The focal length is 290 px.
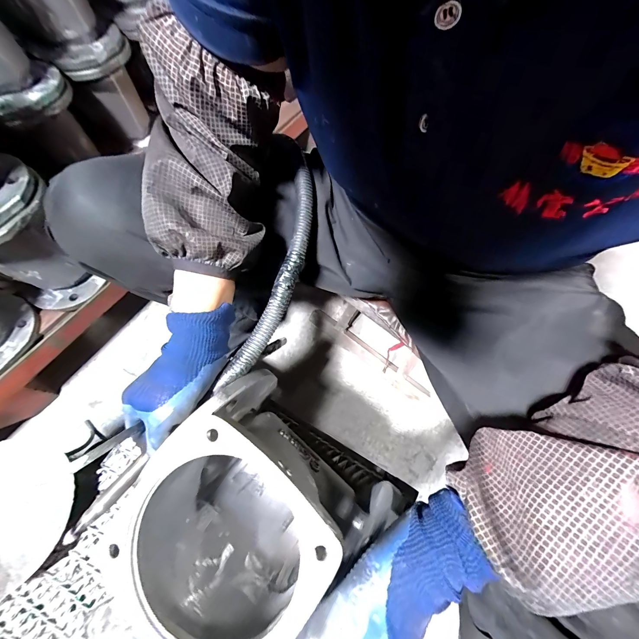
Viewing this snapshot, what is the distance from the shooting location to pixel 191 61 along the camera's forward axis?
7.93 inches

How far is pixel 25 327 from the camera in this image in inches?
21.83

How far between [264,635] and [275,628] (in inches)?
0.42

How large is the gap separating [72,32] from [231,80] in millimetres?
629

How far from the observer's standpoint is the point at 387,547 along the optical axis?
0.660 feet

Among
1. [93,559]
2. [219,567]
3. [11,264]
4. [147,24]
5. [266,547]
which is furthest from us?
[11,264]

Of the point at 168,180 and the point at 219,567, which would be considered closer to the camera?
the point at 168,180

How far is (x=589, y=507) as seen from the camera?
0.164 meters

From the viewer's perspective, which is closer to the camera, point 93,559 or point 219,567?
point 219,567

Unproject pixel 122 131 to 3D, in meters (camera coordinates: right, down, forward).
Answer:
(-0.496, -0.473, 0.740)

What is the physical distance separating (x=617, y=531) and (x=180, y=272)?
1.129 ft

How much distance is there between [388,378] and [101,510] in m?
0.513

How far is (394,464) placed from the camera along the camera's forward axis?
58.7cm

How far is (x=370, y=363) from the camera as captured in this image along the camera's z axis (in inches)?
25.92

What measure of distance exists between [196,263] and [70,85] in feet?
2.181

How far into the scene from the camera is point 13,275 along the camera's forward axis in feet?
1.798

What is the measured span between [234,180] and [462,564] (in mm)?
324

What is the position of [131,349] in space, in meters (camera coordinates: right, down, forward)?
(-0.451, 0.071, 0.704)

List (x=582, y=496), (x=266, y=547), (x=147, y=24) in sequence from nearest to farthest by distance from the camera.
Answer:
(x=582, y=496), (x=147, y=24), (x=266, y=547)

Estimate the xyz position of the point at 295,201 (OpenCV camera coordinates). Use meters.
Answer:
(-0.029, -0.138, 0.345)

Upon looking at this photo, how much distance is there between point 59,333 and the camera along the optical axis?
0.546 meters

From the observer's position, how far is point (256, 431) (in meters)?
0.292
